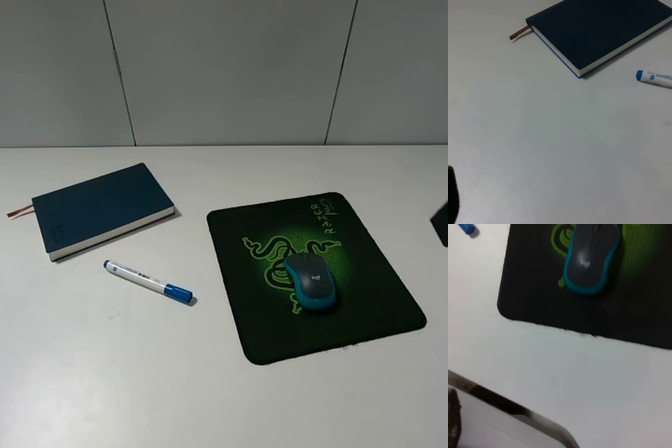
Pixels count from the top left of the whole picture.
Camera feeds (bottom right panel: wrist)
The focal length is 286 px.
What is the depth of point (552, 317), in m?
0.383
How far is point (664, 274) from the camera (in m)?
0.360
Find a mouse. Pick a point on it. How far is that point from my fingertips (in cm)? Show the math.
Where the fingertips would meet: pixel (569, 409), depth ~ 12.0 cm
Mouse: pixel (591, 256), depth ~ 33.6 cm
Forward = object depth - fingertip depth = 33.6 - 12.0 = 21.6 cm
Right of the fingertips ~ 3.5 cm
Down from the fingertips ~ -12.3 cm
Total distance = sqrt(forward**2 + right**2 + down**2) = sqrt(21.6**2 + 3.5**2 + (-12.3)**2) = 25.1 cm
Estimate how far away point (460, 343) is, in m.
0.408
